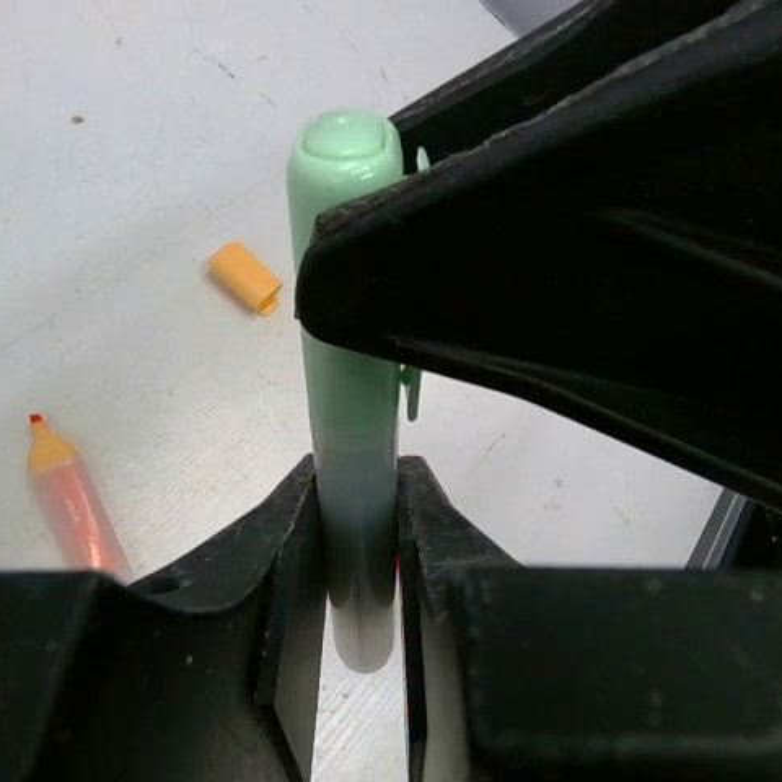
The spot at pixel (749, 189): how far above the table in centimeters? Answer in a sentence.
The spot at pixel (749, 189) is 30.7 cm above the table.
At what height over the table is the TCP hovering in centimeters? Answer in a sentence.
To bring its tips level with the table, the hand must descend 20.4 cm.
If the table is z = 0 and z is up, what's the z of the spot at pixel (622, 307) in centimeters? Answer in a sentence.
Relative to the table, the height of the spot at pixel (622, 307) is 29.2 cm.
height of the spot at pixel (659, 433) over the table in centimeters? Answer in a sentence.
Measured up from the table, the spot at pixel (659, 433) is at 28.3 cm.
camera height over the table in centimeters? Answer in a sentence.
The lens's height over the table is 34.0 cm.
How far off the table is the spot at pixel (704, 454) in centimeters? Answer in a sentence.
The spot at pixel (704, 454) is 28.5 cm above the table.
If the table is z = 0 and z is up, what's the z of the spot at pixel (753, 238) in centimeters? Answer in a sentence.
Relative to the table, the height of the spot at pixel (753, 238) is 30.4 cm.
